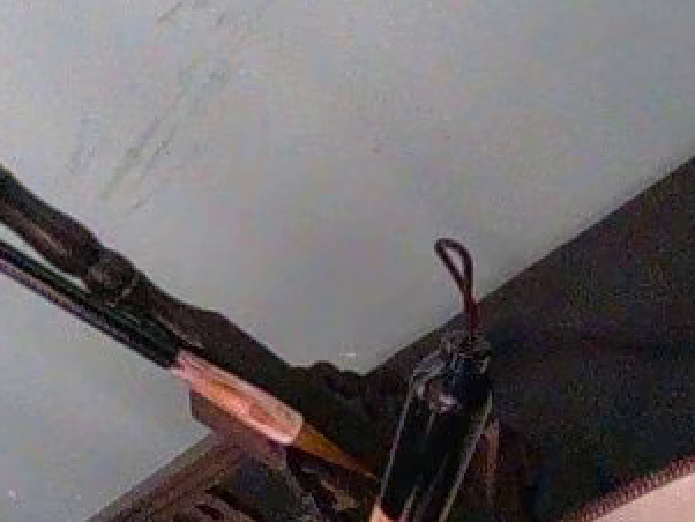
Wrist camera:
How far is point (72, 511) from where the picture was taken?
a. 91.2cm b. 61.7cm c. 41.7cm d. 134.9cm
b.
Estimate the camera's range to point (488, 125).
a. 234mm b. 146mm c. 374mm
c.
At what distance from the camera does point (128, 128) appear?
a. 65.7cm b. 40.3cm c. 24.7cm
b.
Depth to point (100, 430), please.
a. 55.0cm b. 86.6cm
a.
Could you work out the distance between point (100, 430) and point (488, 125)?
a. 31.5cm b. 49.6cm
a.
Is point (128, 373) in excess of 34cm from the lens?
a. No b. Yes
b.
